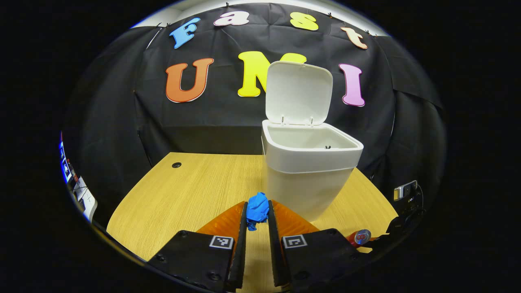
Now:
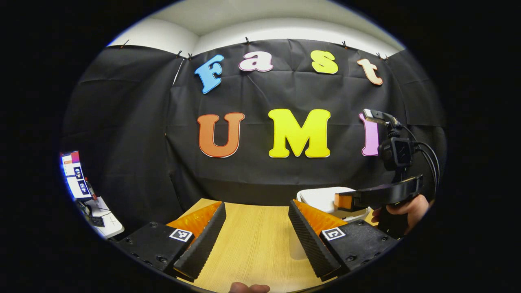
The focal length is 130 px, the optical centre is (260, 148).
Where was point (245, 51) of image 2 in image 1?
[222, 13]
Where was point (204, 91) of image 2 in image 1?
[176, 46]
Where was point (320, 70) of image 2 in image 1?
[298, 25]
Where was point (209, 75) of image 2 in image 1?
[183, 34]
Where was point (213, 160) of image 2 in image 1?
[179, 106]
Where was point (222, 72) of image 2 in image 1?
[196, 30]
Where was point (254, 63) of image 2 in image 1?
[229, 20]
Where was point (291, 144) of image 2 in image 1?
[262, 83]
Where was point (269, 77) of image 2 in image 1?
[243, 29]
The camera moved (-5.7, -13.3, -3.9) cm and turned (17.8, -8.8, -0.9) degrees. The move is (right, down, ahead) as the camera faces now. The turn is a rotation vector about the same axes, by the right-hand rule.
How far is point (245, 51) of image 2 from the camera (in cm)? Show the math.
Match in image 1: (222, 13)
Lens distortion: too large to triangulate
Depth: about 64.0 cm
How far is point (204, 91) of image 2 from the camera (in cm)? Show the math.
Match in image 1: (176, 46)
Lens distortion: too large to triangulate
Depth: about 68.5 cm
